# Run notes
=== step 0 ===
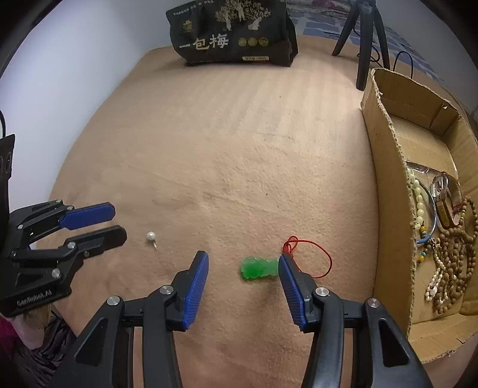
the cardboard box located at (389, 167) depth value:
10.3 centimeters.
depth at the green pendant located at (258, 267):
13.6 centimeters.
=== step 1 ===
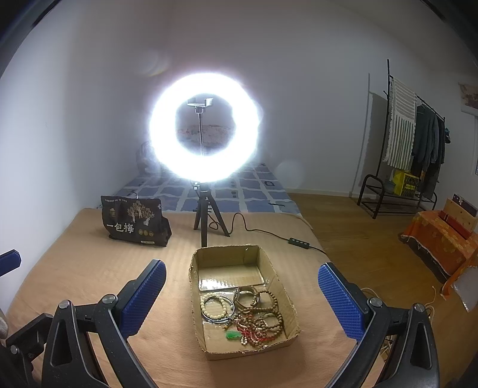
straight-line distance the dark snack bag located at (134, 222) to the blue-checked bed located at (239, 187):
65.1 centimeters.
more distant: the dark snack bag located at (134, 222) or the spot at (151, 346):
The dark snack bag located at (134, 222).
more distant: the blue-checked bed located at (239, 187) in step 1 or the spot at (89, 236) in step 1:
The blue-checked bed located at (239, 187) in step 1.
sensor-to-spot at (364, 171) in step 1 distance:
184.9 centimeters.
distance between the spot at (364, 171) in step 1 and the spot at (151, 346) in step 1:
243.5 centimeters.
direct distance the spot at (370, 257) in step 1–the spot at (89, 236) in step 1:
154.9 centimeters.
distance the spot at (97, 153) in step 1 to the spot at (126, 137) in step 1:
31.4 centimeters.
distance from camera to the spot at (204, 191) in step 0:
17.0 centimeters.
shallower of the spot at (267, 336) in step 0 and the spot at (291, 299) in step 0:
The spot at (291, 299) in step 0.
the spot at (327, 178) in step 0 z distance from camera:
15.0 centimeters.
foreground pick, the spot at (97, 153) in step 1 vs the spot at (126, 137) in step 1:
The spot at (97, 153) in step 1.
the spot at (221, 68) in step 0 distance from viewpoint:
25.7 centimeters.
